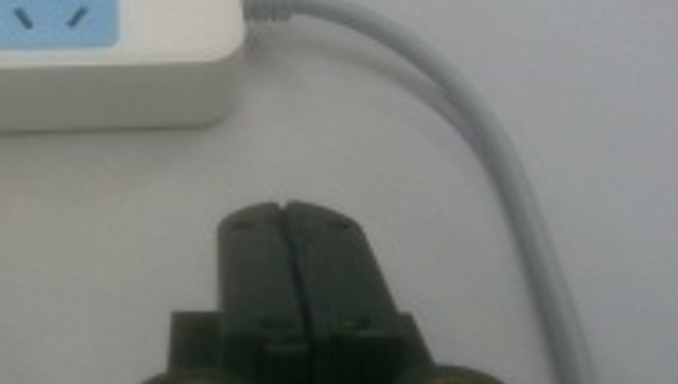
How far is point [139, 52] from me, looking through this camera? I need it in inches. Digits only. 7.7
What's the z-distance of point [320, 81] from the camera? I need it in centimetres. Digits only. 24.1
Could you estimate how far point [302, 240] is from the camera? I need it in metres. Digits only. 0.109
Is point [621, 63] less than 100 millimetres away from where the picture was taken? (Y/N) N
